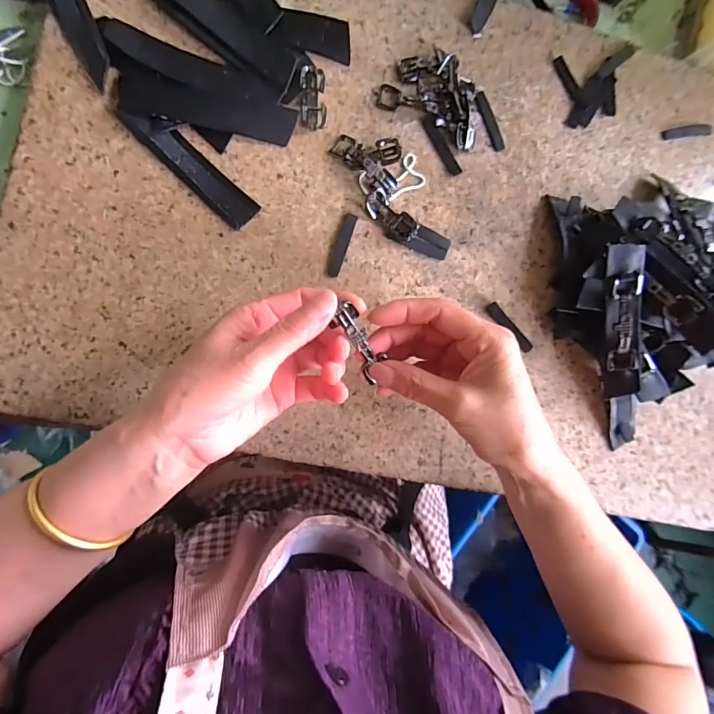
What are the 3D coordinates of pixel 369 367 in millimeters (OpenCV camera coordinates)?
(7, 6, 252)

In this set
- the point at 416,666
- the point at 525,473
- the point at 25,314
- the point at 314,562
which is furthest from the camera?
the point at 314,562

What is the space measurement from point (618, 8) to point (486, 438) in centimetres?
42.4

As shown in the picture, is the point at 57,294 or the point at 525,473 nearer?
the point at 525,473

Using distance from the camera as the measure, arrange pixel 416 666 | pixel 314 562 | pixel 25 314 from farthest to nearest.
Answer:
pixel 314 562 > pixel 25 314 > pixel 416 666

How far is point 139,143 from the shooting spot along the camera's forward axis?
0.292m

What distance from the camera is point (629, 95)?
34.9 cm

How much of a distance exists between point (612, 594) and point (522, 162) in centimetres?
31.9

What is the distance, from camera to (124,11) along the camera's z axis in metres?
0.295

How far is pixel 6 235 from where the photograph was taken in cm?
27.8

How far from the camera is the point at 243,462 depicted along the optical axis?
0.459 metres

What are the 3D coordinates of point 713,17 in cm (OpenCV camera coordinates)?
(31.3, -29.8, 36.5)

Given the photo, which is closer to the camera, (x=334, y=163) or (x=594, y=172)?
(x=334, y=163)

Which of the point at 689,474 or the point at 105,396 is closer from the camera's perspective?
the point at 105,396

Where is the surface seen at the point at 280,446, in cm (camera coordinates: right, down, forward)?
(-5.4, 6.5, 30.0)

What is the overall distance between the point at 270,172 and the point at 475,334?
19.1cm

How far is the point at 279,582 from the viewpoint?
0.814 ft

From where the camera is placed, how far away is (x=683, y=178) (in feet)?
1.168

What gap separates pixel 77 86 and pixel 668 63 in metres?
0.468

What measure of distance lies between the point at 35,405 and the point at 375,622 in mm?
254

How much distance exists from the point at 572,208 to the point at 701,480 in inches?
10.10

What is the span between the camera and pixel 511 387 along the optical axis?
0.228 metres

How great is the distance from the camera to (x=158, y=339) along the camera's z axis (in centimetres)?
29.0
